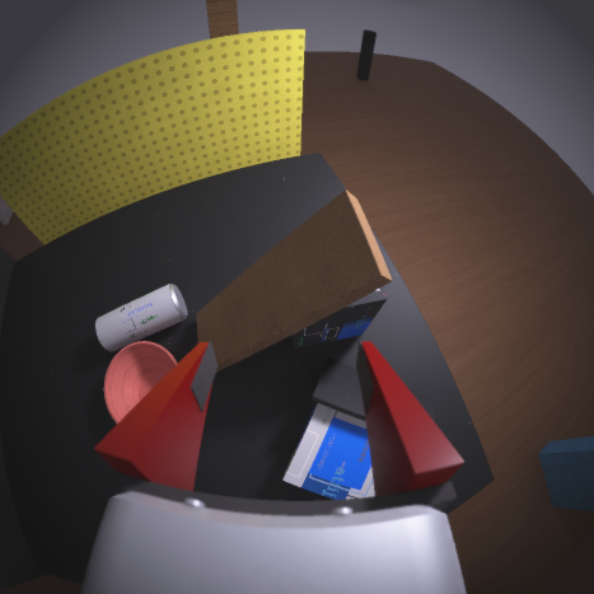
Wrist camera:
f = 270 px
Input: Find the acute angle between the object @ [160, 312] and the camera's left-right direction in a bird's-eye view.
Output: 26°.
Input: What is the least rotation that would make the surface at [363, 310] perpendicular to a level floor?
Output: 0°.
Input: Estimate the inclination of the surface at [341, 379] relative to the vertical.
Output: 47°.
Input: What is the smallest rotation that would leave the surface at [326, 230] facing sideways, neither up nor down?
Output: 44°.
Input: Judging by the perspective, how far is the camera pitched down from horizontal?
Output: 64°.
